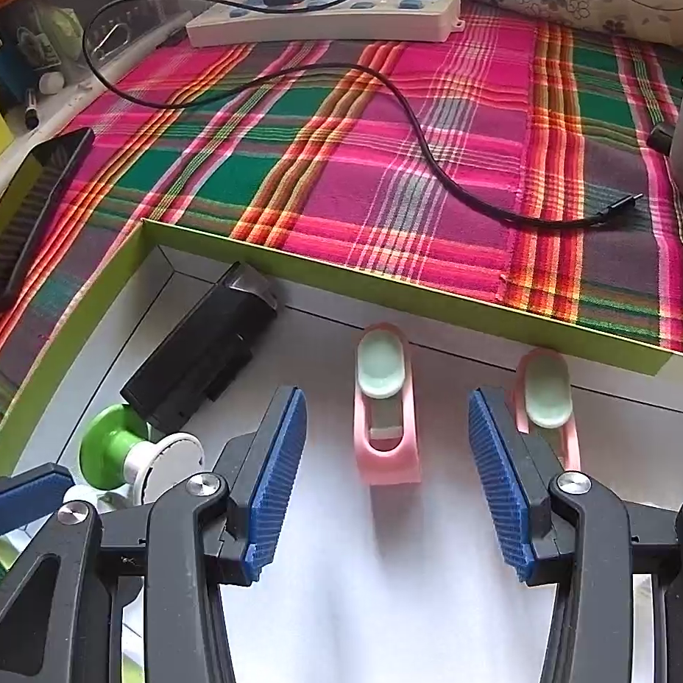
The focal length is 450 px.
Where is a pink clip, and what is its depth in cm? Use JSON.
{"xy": [384, 449], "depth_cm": 12.5}
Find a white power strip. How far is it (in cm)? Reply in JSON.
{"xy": [421, 13], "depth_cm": 30.0}
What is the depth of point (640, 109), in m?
0.247
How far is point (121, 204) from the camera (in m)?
0.236
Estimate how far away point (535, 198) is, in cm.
20.3
